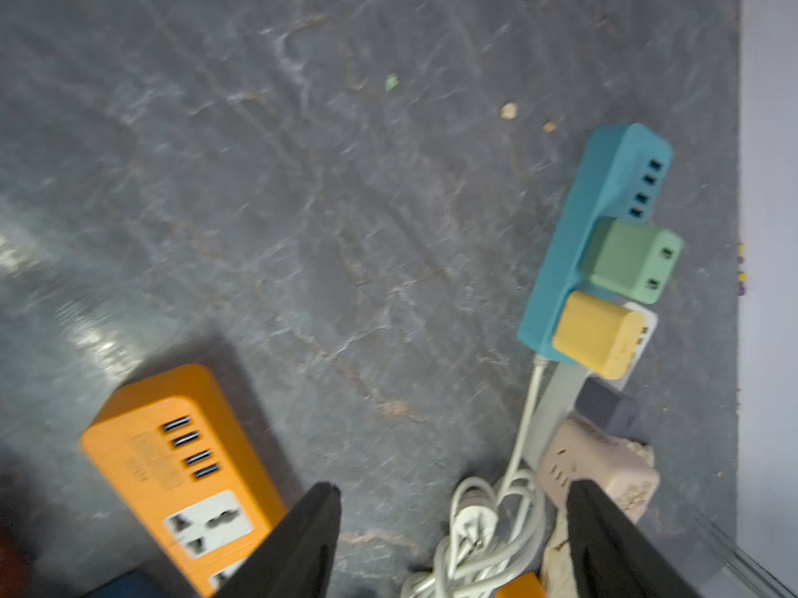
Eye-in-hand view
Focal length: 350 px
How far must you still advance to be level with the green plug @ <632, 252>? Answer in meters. Around 0.138 meters
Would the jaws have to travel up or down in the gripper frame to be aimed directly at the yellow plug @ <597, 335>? Down
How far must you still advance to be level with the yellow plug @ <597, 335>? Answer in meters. Around 0.127 meters
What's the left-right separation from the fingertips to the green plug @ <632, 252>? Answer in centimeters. 11.1 centimeters to the right
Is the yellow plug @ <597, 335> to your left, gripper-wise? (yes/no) No
